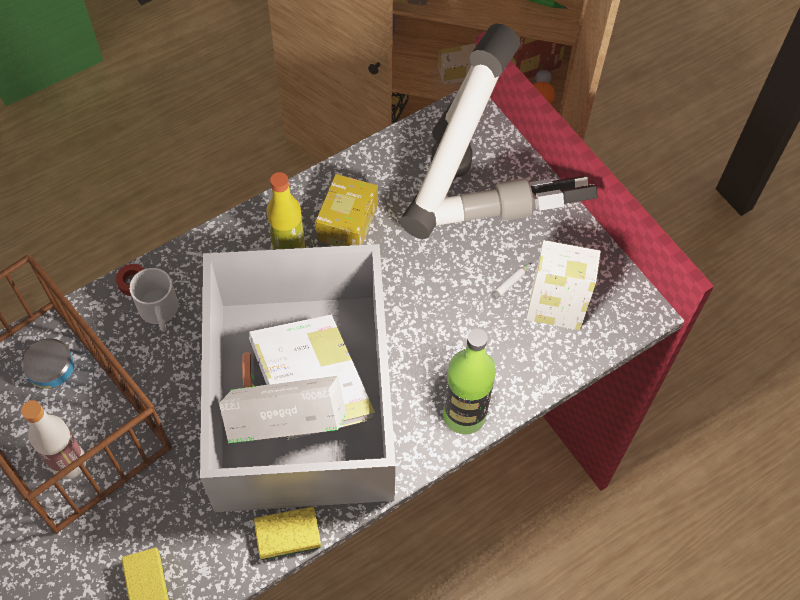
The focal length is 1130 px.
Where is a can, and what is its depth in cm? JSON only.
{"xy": [47, 363], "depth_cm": 196.0}
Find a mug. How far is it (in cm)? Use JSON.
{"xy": [154, 296], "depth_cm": 206.1}
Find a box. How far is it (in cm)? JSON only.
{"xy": [283, 409], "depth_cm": 176.4}
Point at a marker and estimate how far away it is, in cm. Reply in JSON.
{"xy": [510, 282], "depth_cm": 207.2}
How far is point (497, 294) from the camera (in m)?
2.060
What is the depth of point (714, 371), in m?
3.037
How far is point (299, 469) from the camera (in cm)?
173.2
